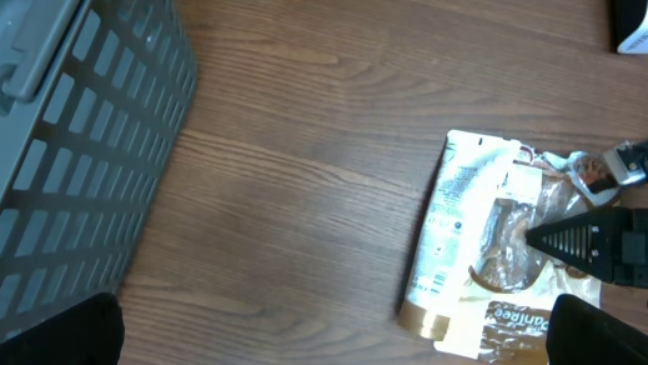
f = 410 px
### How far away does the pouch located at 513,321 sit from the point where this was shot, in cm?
about 40.4 cm

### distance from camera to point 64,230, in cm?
about 26.6 cm

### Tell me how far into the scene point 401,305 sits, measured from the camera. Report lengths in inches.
about 16.0 in

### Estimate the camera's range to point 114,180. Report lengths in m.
about 0.314 m

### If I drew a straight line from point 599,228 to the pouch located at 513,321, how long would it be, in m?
about 0.124 m

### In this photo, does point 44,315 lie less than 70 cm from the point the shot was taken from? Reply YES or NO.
YES

